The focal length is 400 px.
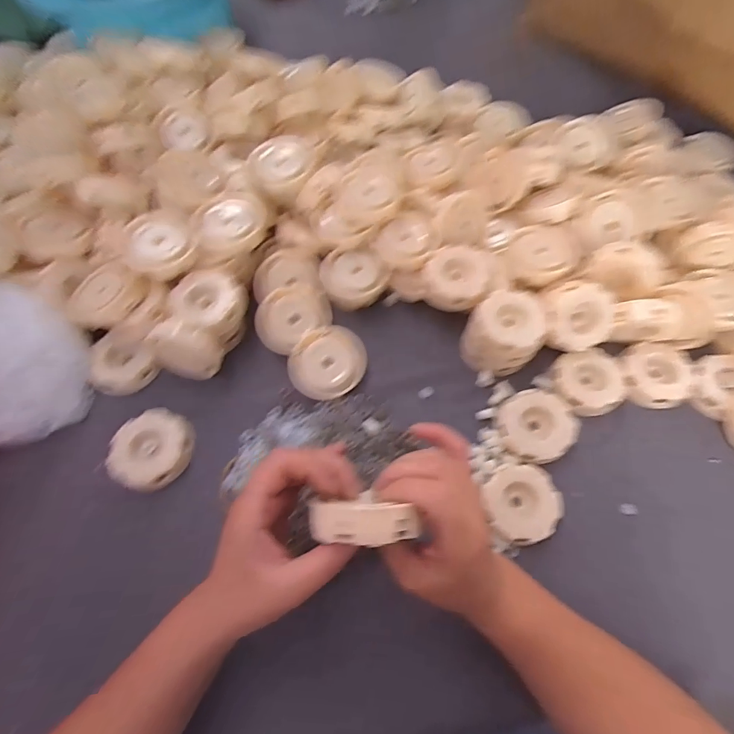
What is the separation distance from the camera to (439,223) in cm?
41.4

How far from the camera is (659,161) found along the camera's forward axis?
1.601ft

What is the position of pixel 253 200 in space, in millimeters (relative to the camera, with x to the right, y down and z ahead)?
(-121, -177, 425)

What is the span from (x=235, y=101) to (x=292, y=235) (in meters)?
0.209

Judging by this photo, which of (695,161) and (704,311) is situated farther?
(695,161)

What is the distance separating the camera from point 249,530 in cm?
22.6

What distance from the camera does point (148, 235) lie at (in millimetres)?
378

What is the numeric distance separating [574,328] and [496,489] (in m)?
0.175

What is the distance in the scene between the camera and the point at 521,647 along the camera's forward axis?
25.9 cm

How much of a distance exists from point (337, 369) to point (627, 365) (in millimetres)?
289

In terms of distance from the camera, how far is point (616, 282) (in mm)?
394

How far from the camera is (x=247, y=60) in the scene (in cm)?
53.1

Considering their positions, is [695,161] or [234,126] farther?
[695,161]

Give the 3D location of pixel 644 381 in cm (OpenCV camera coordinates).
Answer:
(27.5, 1.4, 39.5)

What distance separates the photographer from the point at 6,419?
389 millimetres

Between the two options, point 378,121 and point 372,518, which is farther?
point 378,121

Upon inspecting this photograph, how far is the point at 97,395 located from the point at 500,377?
402 millimetres

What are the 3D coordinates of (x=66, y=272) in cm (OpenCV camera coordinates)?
(-29.4, -9.3, 39.0)

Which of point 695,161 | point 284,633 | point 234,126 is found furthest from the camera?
point 695,161

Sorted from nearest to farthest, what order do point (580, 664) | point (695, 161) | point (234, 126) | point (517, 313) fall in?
1. point (580, 664)
2. point (517, 313)
3. point (234, 126)
4. point (695, 161)

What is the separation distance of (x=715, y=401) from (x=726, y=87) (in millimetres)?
434

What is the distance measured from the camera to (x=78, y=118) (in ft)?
1.527

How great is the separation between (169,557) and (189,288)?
12.37 inches
